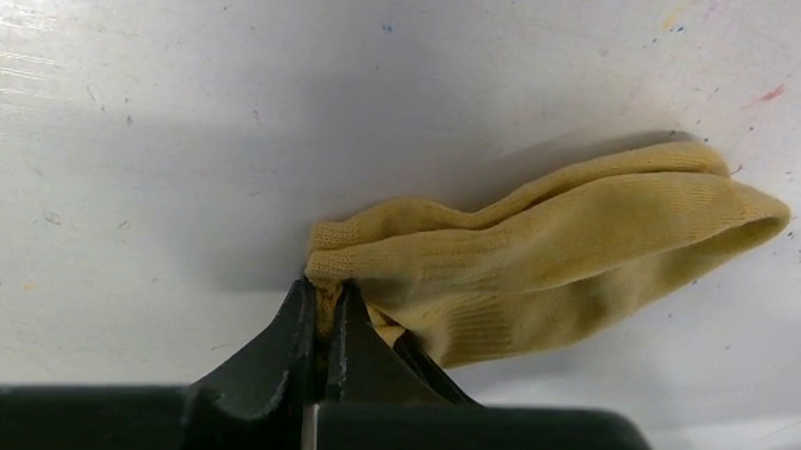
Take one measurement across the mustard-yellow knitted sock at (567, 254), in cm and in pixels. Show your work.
Real size ~ 11.7 cm
Opposite edges: (318, 306), (787, 209)
Apparent size = sqrt((787 - 318)**2 + (306 - 209)**2) = 479 px
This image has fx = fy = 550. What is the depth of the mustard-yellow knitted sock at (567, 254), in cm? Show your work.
Depth = focal length * real size / apparent size = 550 * 11.7 / 479 = 13.4 cm
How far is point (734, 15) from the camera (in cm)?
12.2
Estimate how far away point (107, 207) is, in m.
0.121
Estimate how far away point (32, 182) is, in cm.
11.3
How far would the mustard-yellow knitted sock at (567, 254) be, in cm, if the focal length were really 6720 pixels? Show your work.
Depth = focal length * real size / apparent size = 6720 * 11.7 / 479 = 164.1 cm
